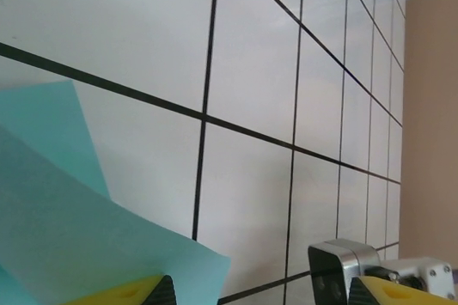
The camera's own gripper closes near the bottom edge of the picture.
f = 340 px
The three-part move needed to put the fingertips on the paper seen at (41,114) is 2.9 inches left, 1.5 inches up and 1.6 inches forward.
